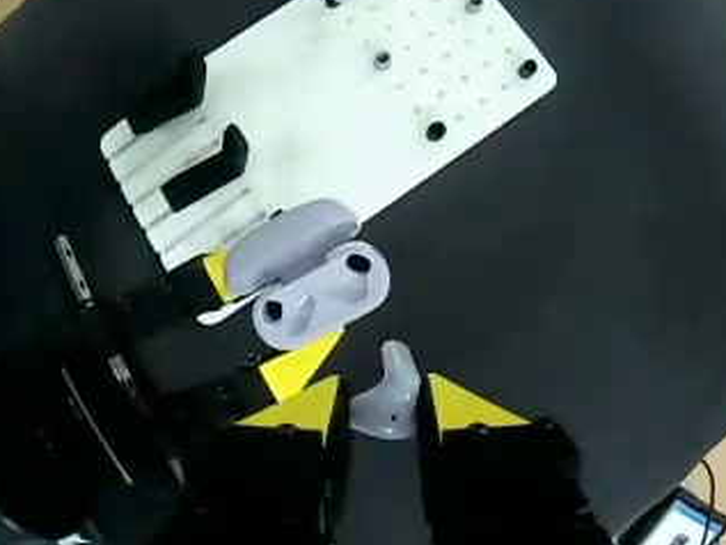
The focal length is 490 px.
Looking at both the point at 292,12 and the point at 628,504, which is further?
the point at 628,504

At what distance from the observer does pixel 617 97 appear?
0.305 metres

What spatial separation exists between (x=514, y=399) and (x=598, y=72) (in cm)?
24.6

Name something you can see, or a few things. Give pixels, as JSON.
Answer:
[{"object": "small white earbud", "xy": [381, 401]}]

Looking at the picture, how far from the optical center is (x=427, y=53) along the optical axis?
300 millimetres

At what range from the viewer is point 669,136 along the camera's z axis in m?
0.305

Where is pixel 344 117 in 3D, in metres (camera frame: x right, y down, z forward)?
(-0.013, -0.100, 0.304)

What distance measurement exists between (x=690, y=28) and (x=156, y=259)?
461mm

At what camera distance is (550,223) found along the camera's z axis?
1.020ft

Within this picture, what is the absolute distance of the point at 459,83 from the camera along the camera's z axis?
0.987 feet

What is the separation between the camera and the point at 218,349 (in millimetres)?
319

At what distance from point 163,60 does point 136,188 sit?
98 mm

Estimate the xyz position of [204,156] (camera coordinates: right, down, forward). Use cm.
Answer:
(-10.7, -7.5, 30.6)

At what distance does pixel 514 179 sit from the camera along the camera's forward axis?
310 mm

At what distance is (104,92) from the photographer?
0.315 metres
